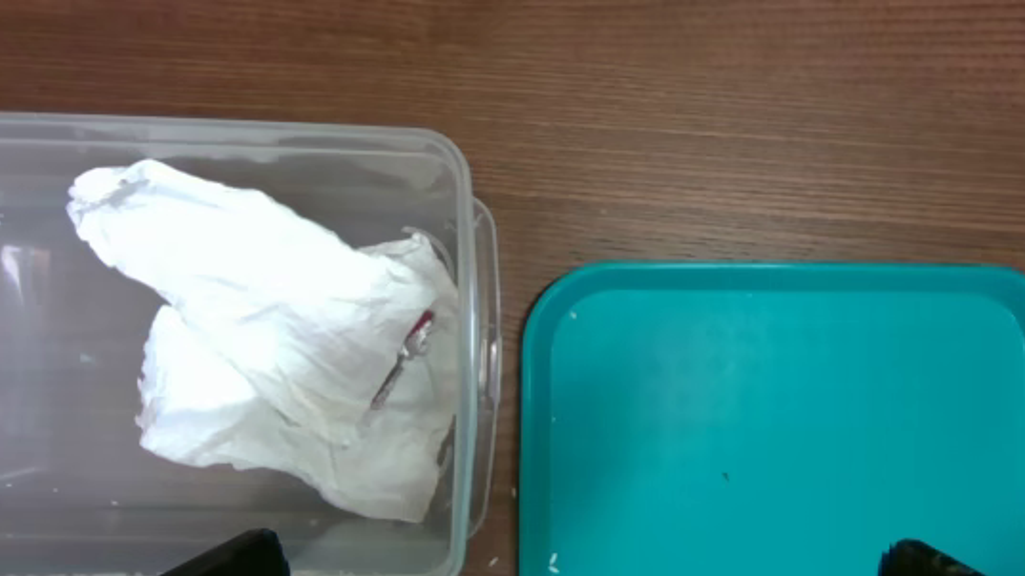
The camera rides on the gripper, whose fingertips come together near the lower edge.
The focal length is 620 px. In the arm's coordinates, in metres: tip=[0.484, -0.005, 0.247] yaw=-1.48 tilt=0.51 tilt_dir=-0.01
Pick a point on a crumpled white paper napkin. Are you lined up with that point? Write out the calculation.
Crumpled white paper napkin: pixel (277, 344)
Where the gripper would land: (559, 427)
Gap right in the picture ≈ -0.133 m
Gap up in the picture ≈ 0.042 m
Picture right, in the arm's axes = (cos(yaw), sin(yaw)) = (cos(-1.48), sin(-1.48)) = (0.091, -0.996)
Picture up, in the arm's axes = (-sin(yaw), cos(yaw)) = (0.996, 0.091)
Move = gap right × picture right + gap up × picture up = -0.133 × (0.091, -0.996) + 0.042 × (0.996, 0.091) = (0.030, 0.136) m
Target = tip + move = (0.484, -0.005) + (0.030, 0.136) = (0.514, 0.131) m
Length of the move = √(0.030² + 0.136²) = 0.139 m
Lined up (within 0.02 m)? 0.139 ≥ 0.02, so no
